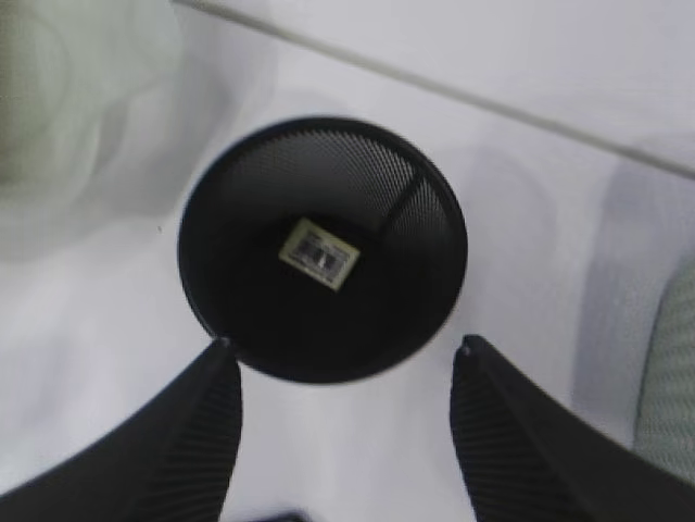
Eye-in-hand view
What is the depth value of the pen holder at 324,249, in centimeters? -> 24.4 cm
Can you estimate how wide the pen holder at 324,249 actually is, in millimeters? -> 81 mm
